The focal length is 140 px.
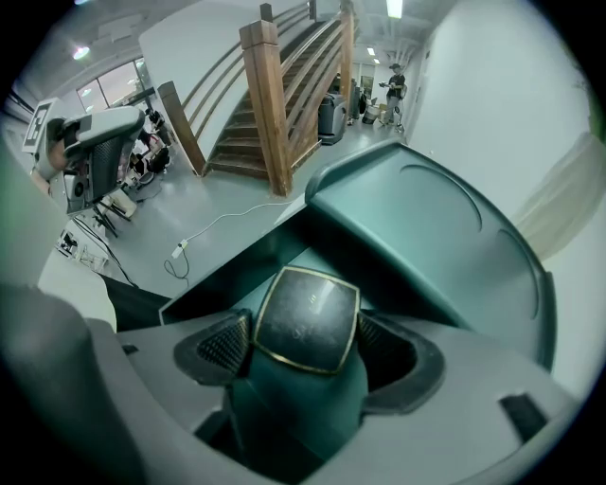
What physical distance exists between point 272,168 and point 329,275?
119.3cm

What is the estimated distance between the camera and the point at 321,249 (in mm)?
133

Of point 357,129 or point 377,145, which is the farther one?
point 357,129

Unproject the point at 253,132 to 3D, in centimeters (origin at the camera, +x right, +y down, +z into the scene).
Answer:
(-62.6, -135.3, 149.9)

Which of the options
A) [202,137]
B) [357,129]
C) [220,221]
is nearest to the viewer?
[220,221]

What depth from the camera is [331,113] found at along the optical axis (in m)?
1.504

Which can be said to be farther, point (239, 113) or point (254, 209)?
point (239, 113)

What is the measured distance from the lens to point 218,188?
4.842 feet

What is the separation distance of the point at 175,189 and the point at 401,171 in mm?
2512

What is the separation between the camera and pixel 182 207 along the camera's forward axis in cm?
136.9

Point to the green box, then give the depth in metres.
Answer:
(431, 223), 0.071 metres

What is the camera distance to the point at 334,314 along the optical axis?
8.2 centimetres

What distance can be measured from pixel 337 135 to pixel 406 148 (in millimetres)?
2333

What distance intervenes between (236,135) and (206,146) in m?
0.438

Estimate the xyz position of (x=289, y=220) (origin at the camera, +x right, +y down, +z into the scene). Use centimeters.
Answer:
(-0.9, -1.2, 8.9)

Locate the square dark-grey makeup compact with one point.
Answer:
[305,319]

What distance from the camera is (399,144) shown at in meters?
0.122

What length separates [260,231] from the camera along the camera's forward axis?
114.9cm

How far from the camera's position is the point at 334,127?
5.591ft
